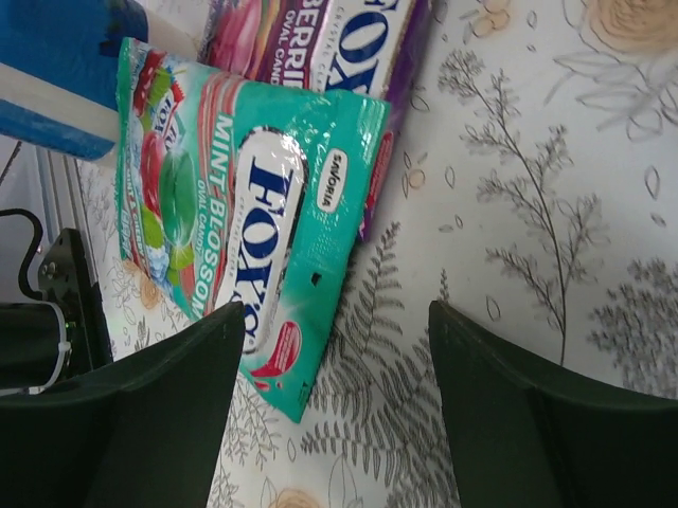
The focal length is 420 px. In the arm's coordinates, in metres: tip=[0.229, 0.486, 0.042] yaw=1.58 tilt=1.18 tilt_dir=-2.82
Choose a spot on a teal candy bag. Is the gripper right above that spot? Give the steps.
Teal candy bag: pixel (244, 175)
Going straight down, the gripper lands at: (372, 315)
Offset right in the picture ≈ -0.034 m
Offset up in the picture ≈ 0.055 m
Picture right, in the arm's axes = (cos(yaw), sin(yaw)) = (cos(1.58), sin(1.58)) = (-0.009, 1.000)
Picture up, in the arm's axes = (-sin(yaw), cos(yaw)) = (-1.000, -0.009)
Move = offset right × picture right + offset up × picture up = -0.034 × (-0.009, 1.000) + 0.055 × (-1.000, -0.009) = (-0.055, -0.034) m
Goal = tip + move = (0.229, 0.486) + (-0.055, -0.034) = (0.174, 0.452) m
Distance to move = √((-0.055)² + (-0.034)²) = 0.065 m
Lined up (within 0.02 m)? 0.065 ≥ 0.02, so no
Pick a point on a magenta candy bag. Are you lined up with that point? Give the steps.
Magenta candy bag: pixel (316, 44)
Going straight down, the gripper lands at: (372, 315)
Offset right in the picture ≈ -0.003 m
Offset up in the picture ≈ 0.105 m
Picture right, in the arm's axes = (cos(yaw), sin(yaw)) = (cos(1.58), sin(1.58)) = (-0.009, 1.000)
Picture up, in the arm's axes = (-sin(yaw), cos(yaw)) = (-1.000, -0.009)
Move = offset right × picture right + offset up × picture up = -0.003 × (-0.009, 1.000) + 0.105 × (-1.000, -0.009) = (-0.105, -0.004) m
Goal = tip + move = (0.229, 0.486) + (-0.105, -0.004) = (0.124, 0.482) m
Distance to move = √((-0.105)² + (-0.004)²) = 0.105 m
Lined up (within 0.02 m)? 0.105 ≥ 0.02, so no
